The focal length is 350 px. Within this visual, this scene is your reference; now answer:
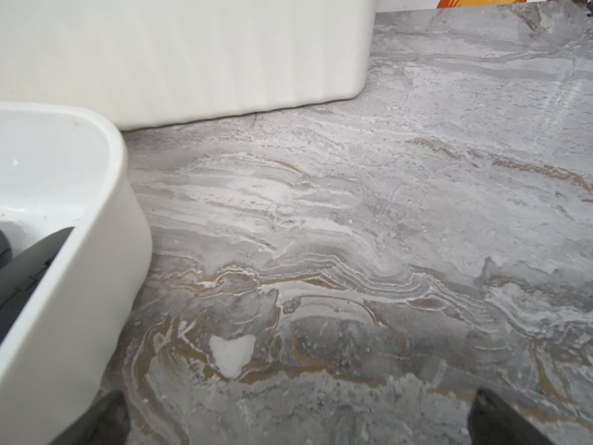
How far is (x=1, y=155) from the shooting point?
0.186 m

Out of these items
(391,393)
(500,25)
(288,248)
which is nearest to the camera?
(391,393)

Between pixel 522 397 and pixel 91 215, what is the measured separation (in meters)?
0.176

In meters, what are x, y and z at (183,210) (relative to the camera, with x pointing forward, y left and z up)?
(0.208, 0.067, 0.007)

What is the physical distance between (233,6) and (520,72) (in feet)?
0.755

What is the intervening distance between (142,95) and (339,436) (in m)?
0.215

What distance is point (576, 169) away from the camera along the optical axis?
209 millimetres

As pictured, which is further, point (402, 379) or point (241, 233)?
point (241, 233)

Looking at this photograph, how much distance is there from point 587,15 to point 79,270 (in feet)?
1.494

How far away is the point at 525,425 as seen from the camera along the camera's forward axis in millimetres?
79

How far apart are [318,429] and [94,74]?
0.720 ft

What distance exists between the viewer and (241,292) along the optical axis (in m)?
0.175

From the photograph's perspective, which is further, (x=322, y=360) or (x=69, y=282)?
(x=322, y=360)

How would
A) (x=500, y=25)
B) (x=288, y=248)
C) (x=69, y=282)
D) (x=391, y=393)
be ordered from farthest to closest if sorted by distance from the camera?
(x=500, y=25) → (x=288, y=248) → (x=391, y=393) → (x=69, y=282)

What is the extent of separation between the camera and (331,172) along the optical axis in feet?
0.718

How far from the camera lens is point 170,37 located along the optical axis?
0.659 feet

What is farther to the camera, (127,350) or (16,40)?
(16,40)

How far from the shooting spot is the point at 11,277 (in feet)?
0.499

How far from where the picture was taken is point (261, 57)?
21.8 cm

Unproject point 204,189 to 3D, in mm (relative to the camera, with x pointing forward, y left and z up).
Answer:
(216, 57, 19)

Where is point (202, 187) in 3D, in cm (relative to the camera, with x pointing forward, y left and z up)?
(21.8, 5.9, 2.1)

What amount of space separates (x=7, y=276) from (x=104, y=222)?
0.223ft

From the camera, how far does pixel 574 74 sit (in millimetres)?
268
